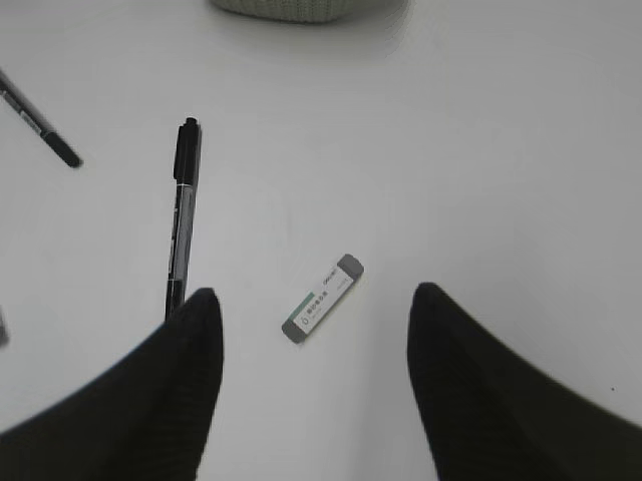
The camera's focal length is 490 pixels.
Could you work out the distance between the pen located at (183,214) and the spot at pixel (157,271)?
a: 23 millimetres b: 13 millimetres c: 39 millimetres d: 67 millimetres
c

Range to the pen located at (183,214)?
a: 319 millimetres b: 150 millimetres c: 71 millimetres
a

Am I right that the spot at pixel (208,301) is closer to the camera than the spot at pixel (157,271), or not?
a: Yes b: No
a

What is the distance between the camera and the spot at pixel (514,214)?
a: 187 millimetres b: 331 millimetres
b

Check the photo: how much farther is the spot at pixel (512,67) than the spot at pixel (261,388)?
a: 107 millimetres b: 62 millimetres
b

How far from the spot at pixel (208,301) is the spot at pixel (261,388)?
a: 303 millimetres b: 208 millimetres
b

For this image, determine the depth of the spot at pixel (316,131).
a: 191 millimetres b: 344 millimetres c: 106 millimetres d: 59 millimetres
b

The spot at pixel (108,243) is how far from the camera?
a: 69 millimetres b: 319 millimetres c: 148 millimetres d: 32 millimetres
b

